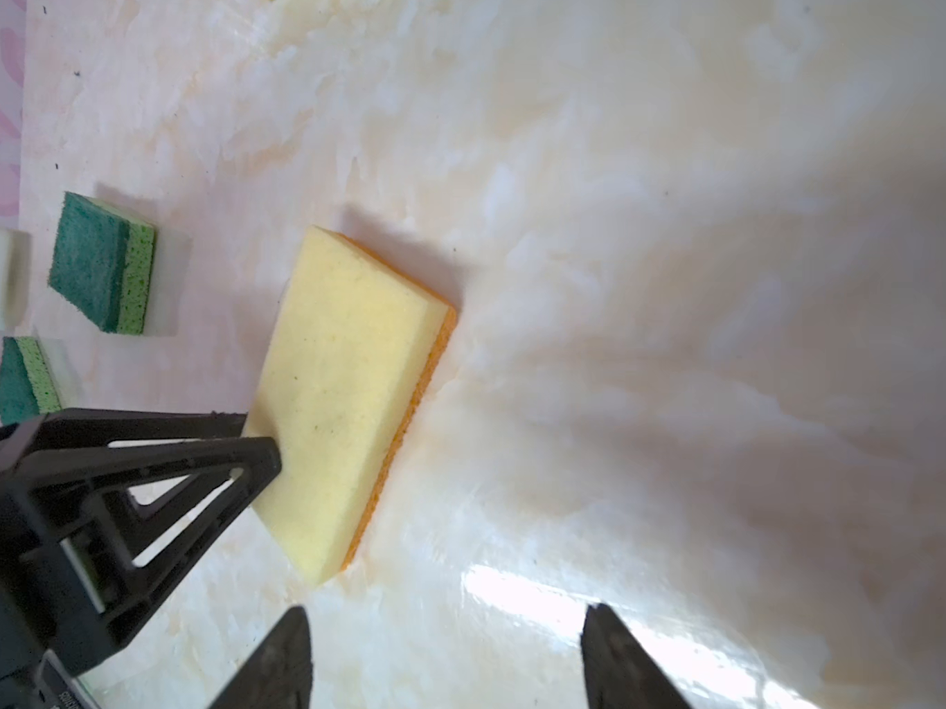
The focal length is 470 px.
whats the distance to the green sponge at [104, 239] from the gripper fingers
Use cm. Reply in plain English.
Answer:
Estimated at 32.9 cm.
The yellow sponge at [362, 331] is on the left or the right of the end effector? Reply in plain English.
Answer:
I'm going with left.
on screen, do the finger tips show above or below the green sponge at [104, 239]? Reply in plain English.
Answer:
The finger tips appear below the green sponge at [104, 239] in the frame.
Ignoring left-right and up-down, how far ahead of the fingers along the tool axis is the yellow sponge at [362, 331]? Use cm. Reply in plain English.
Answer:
Approximately 9.1 cm.
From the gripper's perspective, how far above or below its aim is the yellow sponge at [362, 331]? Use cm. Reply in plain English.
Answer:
Offset is 2.4 cm up.
